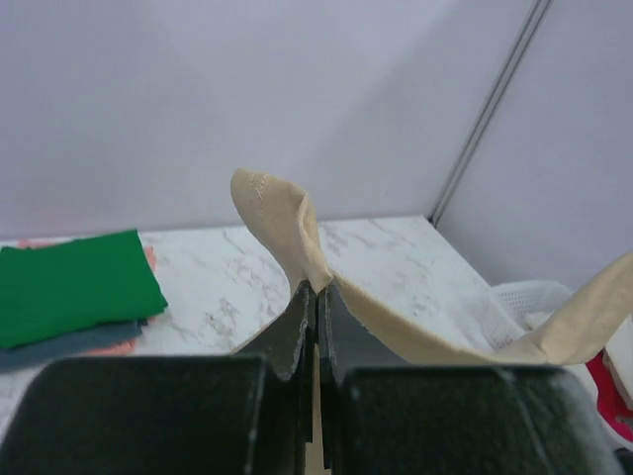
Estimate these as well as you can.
### In terms of distance from the camera, does the spot at pixel (308,308) exceed the spot at pixel (230,286)?
No

### How far is the spot at pixel (264,32) from me, looking through this camera?
69.5 centimetres

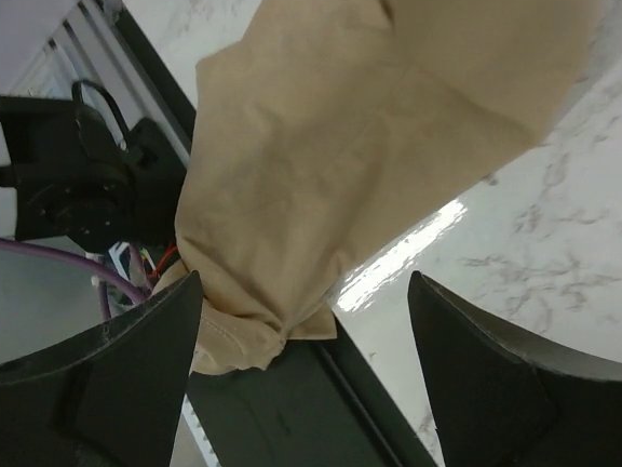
### In terms of distance from the camera, does the spot at pixel (150,23) exceed the spot at pixel (381,119)?
Yes

### How far is the spot at pixel (600,335) from me, looking through this camera?
23.4 centimetres

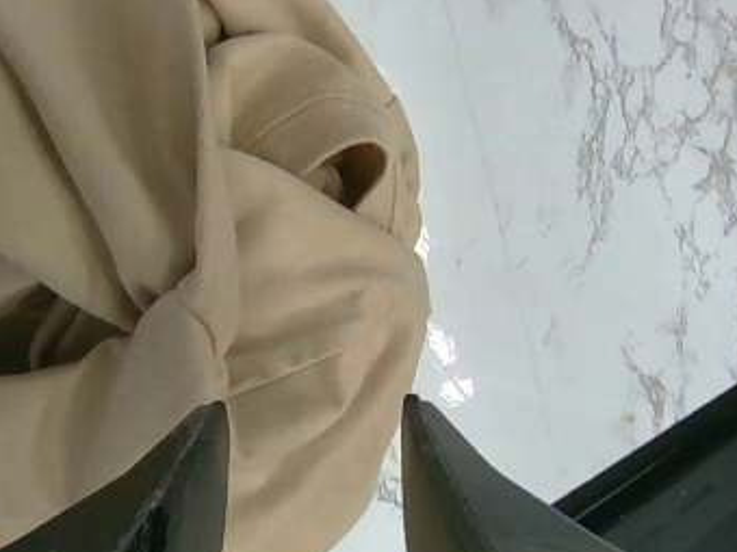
### In terms of distance from the camera, does the spot at pixel (386,323) exceed the spot at pixel (369,533)?
No

### How far is the spot at pixel (527,429) from me, looking through this camera?
38.7 centimetres

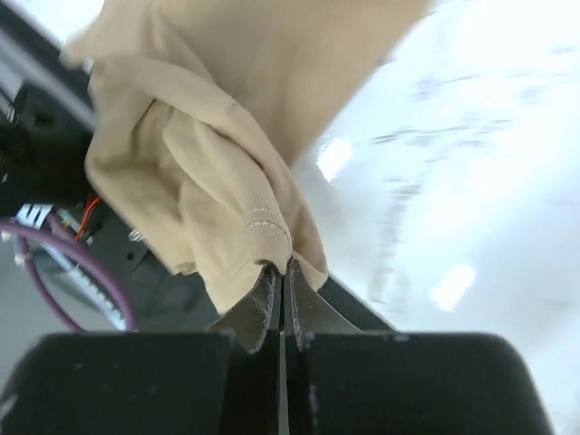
### In terms of distance from the camera, does the spot at pixel (495,107) exceed the spot at pixel (105,213)?
No

### How far is the spot at pixel (522,150) from me, looking through this camera?
21.6 centimetres

